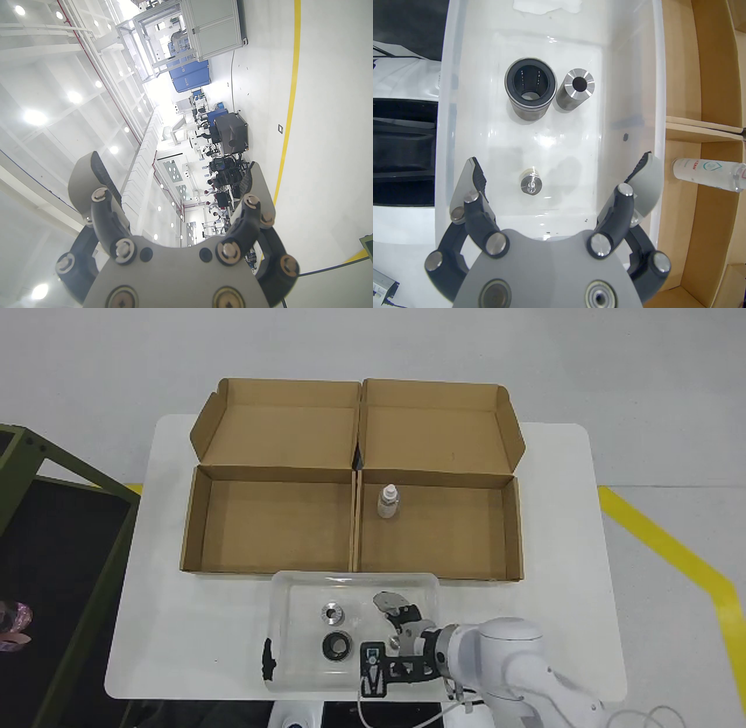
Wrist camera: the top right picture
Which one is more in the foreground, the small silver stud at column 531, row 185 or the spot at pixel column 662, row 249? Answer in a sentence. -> Looking at the small silver stud at column 531, row 185 and the spot at pixel column 662, row 249, the camera sits closer to the small silver stud at column 531, row 185.
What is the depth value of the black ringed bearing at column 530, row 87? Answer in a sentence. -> In camera coordinates, the black ringed bearing at column 530, row 87 has a depth of 7.3 inches.
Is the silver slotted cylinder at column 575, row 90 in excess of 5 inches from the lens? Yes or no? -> yes
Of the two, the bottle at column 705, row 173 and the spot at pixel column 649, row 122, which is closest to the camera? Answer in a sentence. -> Of the two, the bottle at column 705, row 173 and the spot at pixel column 649, row 122, the one nearest the camera is the spot at pixel column 649, row 122.
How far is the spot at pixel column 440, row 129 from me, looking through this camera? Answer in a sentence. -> The z-distance from the camera to the spot at pixel column 440, row 129 is 3.9 inches.
